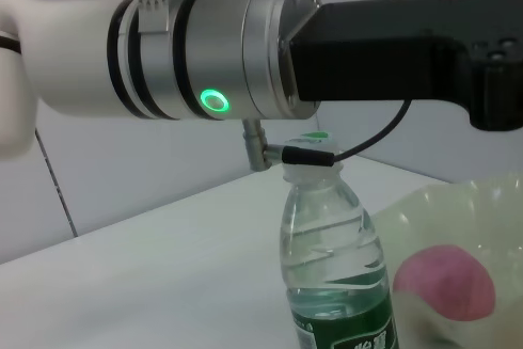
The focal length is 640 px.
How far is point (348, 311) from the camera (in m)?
0.354
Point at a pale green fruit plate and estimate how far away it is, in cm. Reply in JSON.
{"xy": [484, 194], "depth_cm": 54.2}
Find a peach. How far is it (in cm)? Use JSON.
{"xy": [443, 284], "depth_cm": 42.3}
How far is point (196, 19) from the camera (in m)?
0.292
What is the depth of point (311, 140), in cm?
34.5
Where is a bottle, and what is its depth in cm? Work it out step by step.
Position in the image: (339, 318)
Endpoints: (289, 304), (388, 282)
Span in the image = sqrt((388 - 289)^2 + (304 - 282)^2) = 101 px
Physical span: about 5.7 cm
Distance = focal length * physical span / span in the image = 640 * 5.7 / 101 = 36.1 cm
